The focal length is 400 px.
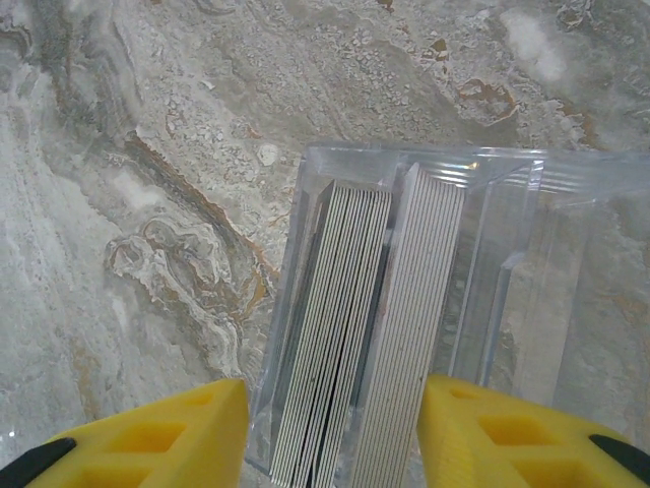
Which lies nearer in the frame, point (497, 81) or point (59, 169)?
point (497, 81)

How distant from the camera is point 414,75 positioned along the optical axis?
16.1 cm

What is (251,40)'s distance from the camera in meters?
0.19

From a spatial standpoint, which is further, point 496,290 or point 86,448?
point 496,290

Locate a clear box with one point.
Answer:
(528, 173)

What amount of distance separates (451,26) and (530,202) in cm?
7.7

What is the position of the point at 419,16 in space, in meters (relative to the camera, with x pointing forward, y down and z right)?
(0.162, -0.094, 0.038)

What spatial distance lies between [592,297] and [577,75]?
0.08 m

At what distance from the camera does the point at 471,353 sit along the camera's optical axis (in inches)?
5.74

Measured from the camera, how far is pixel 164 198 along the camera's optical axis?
0.20 metres

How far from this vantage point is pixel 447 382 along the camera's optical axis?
8.5 cm

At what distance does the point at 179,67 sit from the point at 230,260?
0.11 meters

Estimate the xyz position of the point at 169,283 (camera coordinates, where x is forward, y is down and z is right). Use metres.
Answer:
(0.198, 0.019, -0.079)

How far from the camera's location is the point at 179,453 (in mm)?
60

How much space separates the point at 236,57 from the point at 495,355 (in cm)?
17.7

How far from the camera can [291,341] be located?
4.28 inches

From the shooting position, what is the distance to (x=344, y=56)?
0.567 feet

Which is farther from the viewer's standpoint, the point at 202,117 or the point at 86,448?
the point at 202,117
